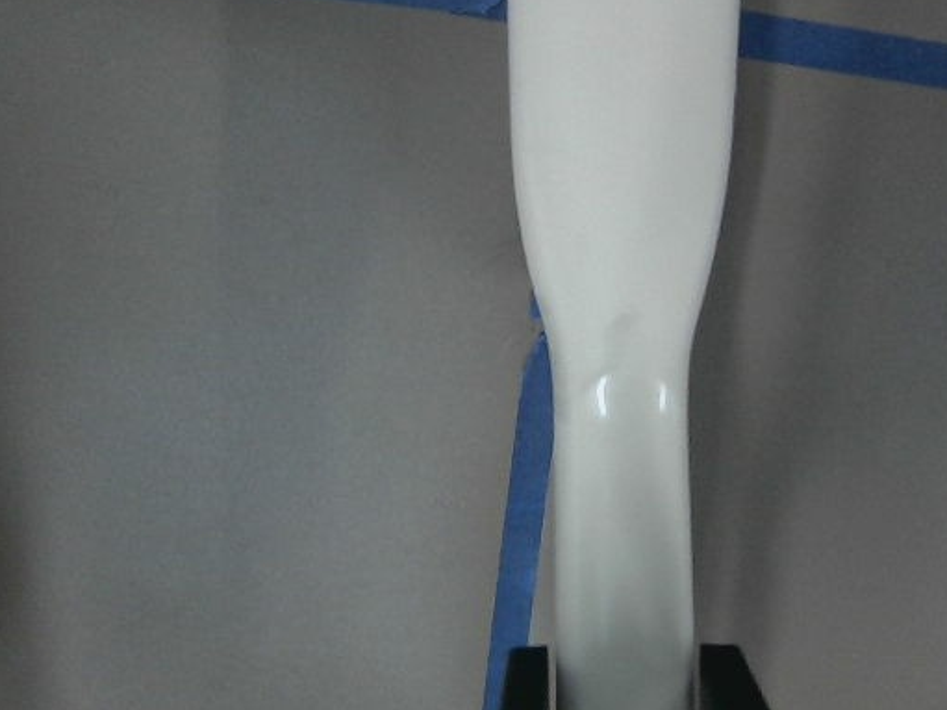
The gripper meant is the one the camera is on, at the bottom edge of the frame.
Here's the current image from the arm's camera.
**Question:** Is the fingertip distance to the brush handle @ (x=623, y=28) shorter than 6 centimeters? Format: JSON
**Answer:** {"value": false}

